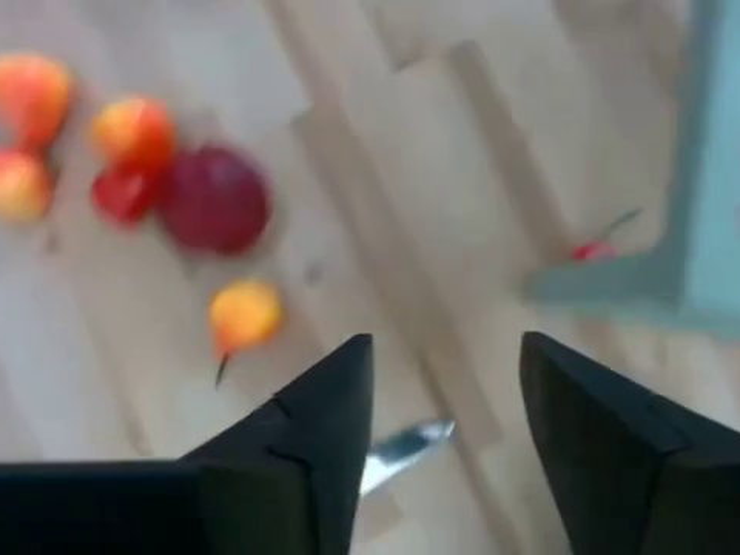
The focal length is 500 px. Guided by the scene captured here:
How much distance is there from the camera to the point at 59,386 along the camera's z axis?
23.8 cm

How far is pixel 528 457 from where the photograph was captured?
238mm

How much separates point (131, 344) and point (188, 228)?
0.239 ft

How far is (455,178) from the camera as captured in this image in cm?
24.2

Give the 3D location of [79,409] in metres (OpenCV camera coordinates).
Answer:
(-0.131, 0.060, 0.238)

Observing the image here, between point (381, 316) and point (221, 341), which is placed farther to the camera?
point (381, 316)

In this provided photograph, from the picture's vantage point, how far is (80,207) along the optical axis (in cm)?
24.1

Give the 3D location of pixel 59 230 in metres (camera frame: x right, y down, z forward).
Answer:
(-0.141, -0.022, 0.240)

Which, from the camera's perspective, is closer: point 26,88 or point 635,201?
point 26,88

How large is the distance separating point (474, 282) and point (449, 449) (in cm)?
8.1

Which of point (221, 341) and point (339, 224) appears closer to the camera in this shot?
point (221, 341)

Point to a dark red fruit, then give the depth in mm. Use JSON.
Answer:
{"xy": [215, 202], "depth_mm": 203}

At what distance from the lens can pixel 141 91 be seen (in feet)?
0.796

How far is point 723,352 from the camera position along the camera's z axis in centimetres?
24.0

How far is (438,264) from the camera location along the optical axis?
0.790 feet

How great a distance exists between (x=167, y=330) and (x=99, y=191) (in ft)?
0.219

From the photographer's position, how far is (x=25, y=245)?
0.788ft

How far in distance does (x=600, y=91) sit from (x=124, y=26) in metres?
0.232
